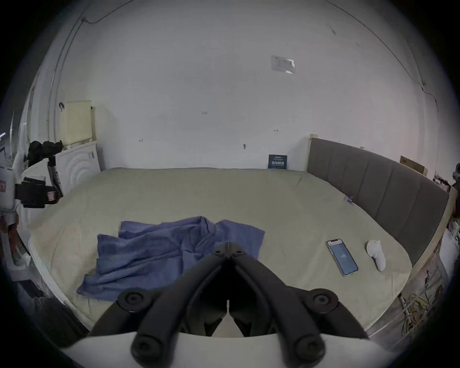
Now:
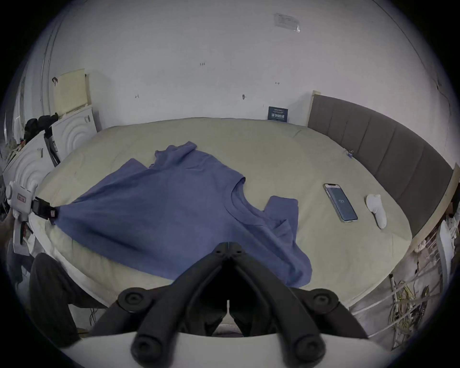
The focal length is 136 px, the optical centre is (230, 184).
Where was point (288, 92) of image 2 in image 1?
[287, 138]
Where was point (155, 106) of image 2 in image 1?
[158, 153]
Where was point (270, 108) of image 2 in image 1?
[270, 156]
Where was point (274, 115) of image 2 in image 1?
[274, 162]
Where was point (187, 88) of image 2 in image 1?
[190, 136]
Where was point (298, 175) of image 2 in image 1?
[303, 237]
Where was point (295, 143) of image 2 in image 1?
[298, 197]
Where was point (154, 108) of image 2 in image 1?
[157, 154]
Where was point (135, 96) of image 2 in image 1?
[139, 140]
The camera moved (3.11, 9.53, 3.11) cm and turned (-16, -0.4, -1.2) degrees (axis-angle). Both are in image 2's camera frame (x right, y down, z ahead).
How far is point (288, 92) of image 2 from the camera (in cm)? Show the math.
Match in image 1: (287, 138)
Lens distortion: too large to triangulate
Estimated depth ≈ 91.1 cm
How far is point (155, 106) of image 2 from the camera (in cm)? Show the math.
Match in image 1: (158, 153)
Lens distortion: too large to triangulate
Estimated depth ≈ 97.7 cm
